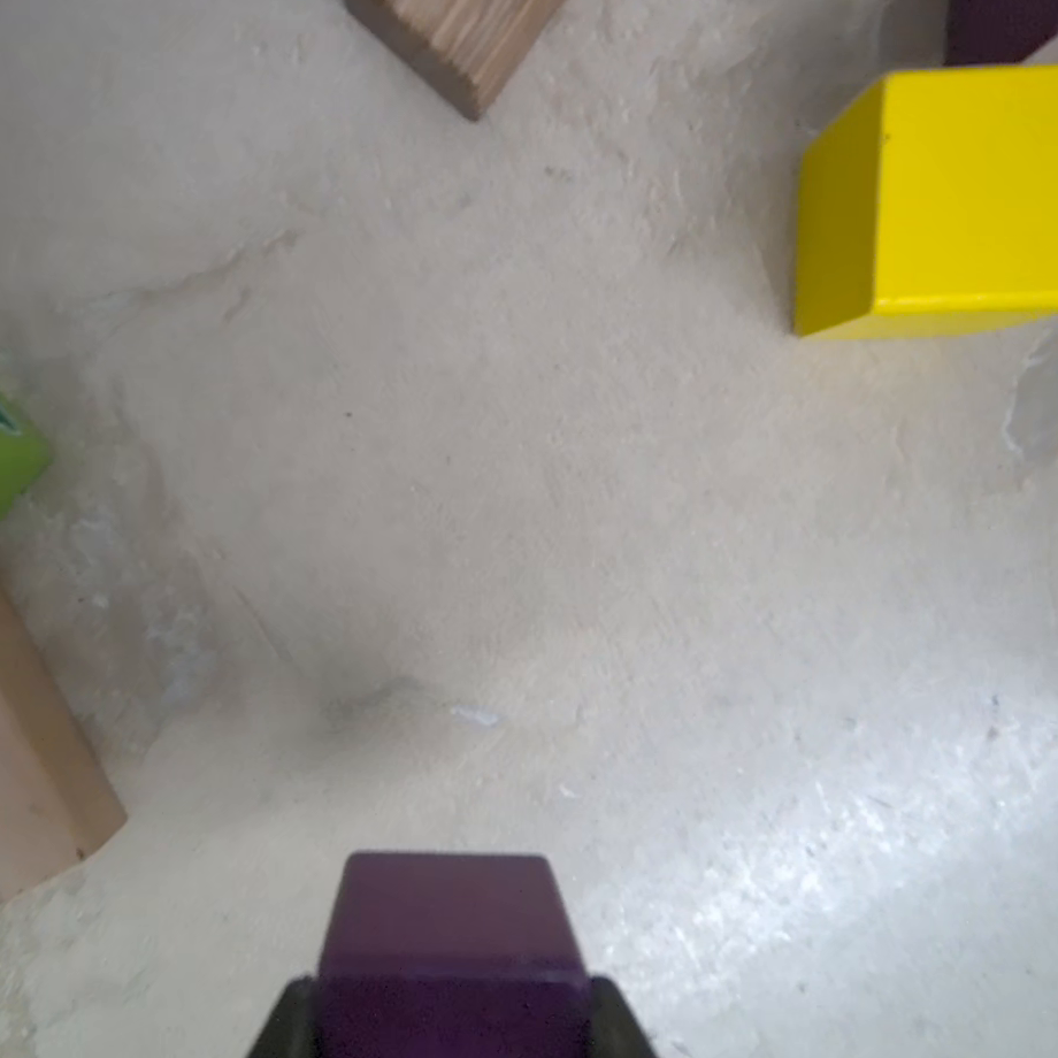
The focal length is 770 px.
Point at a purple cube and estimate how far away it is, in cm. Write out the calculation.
Pixel: (455, 984)
Endpoints: (318, 1041), (585, 1047)
Size in pixels = sqrt((585 - 318)**2 + (1047 - 1041)**2) = 267 px
Physical size ~ 2.8 cm
Depth = focal length * physical size / size in pixels = 770 * 2.8 / 267 = 8.1 cm
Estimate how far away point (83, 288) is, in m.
0.143
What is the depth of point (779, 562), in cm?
14.1
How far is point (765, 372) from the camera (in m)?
0.137
